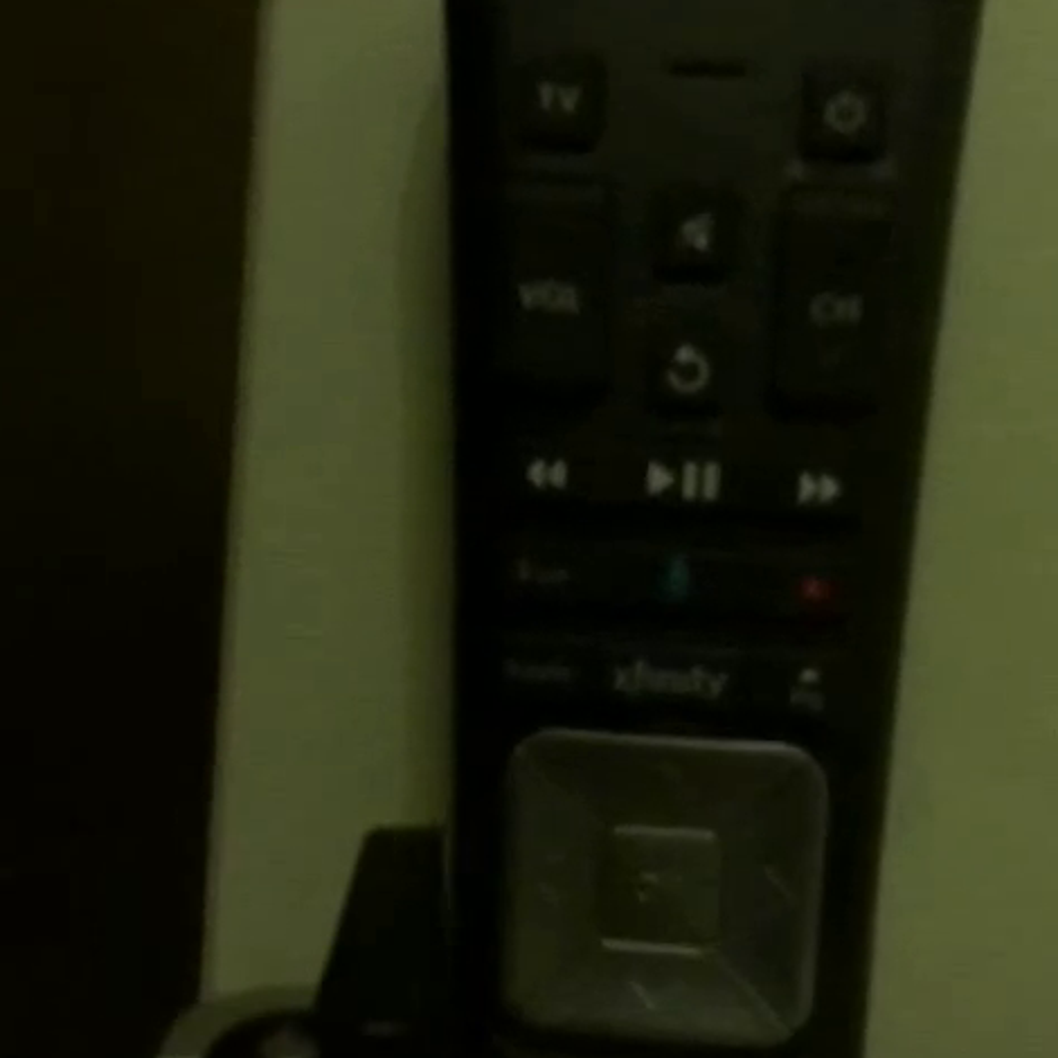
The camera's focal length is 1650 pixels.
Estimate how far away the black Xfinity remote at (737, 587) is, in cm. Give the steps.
True size ≈ 4.2 cm
Edges: (460, 576), (903, 594)
Apparent size = sqrt((903 - 460)^2 + (594 - 576)^2) = 443 px
Distance from the camera = focal length * true size / apparent size = 1650 * 4.2 / 443 = 15.6 cm
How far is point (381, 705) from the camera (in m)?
0.19
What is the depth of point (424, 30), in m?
0.17
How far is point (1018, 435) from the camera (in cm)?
17.8
